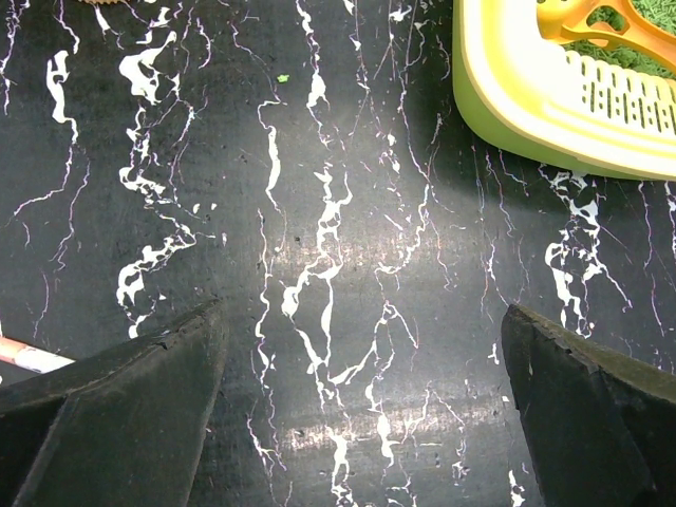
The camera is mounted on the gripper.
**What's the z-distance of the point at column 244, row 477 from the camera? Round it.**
approximately 12 inches

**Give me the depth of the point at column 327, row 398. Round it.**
approximately 13 inches

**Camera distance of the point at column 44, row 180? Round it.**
approximately 12 inches

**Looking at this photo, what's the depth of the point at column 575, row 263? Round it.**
approximately 14 inches

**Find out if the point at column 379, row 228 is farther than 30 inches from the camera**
no

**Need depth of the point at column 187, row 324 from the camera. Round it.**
approximately 5 inches

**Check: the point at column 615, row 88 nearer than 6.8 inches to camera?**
no

